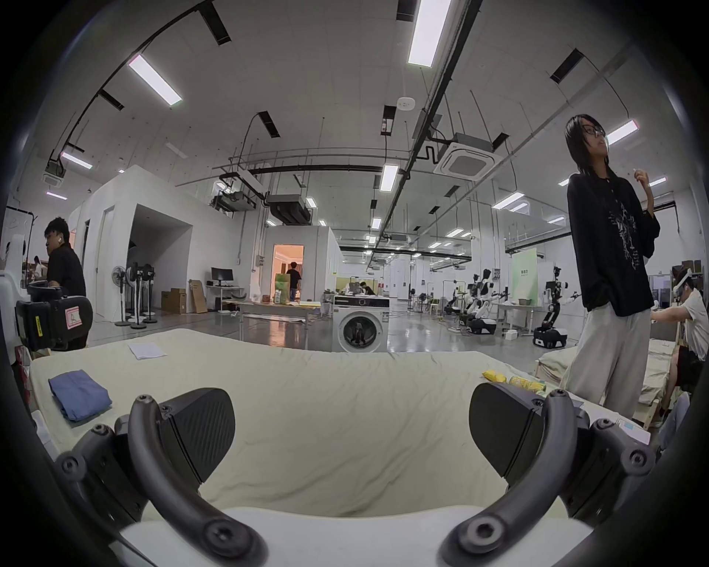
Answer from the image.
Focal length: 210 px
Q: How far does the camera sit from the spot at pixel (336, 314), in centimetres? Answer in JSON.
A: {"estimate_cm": 214.8}
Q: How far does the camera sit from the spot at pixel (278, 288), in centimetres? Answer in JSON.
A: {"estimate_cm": 199.5}
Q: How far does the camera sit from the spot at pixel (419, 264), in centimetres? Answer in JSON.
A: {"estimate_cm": 833.3}
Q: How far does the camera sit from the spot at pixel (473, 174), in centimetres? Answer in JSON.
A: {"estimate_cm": 331.0}
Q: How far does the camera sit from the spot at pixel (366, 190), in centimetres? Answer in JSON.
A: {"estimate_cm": 845.6}
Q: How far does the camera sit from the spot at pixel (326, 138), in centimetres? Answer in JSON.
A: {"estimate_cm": 519.4}
